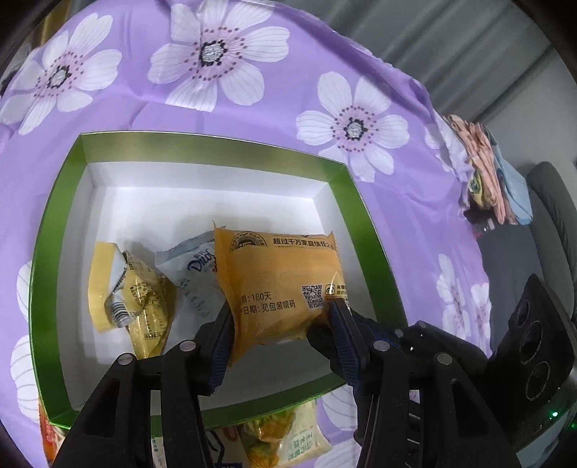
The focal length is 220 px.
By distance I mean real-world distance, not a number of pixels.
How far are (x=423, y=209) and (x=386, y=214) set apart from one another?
18.4 cm

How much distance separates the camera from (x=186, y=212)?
0.643 feet

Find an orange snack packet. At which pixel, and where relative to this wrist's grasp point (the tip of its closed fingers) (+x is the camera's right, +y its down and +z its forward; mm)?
[281, 273], offset (-2, -20, -15)

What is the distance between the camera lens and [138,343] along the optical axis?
0.378 feet

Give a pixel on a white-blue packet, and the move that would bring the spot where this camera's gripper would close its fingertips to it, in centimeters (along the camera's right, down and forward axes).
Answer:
[188, 273], offset (-6.4, -1.7, 0.5)

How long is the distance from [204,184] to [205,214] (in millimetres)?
32

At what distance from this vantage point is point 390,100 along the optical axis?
1.147ft

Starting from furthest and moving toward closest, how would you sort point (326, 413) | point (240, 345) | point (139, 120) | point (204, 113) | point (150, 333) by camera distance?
point (204, 113) > point (139, 120) > point (326, 413) > point (150, 333) > point (240, 345)

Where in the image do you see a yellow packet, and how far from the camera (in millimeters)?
(133, 288), 108 millimeters

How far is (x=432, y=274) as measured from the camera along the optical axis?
0.353 m

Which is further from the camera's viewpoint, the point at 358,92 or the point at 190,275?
the point at 358,92

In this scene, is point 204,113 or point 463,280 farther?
point 463,280

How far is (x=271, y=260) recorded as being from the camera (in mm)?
116

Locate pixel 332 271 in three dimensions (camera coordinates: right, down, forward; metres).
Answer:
(0.027, 0.015, 0.128)

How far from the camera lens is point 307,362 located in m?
0.185

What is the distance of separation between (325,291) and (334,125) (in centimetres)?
36.0

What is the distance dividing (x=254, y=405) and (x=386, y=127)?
0.488 metres

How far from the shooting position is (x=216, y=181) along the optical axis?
209 mm

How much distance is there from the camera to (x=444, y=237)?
0.496 m

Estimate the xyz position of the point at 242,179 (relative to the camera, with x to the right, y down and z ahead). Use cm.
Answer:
(-4.6, -6.8, 21.8)
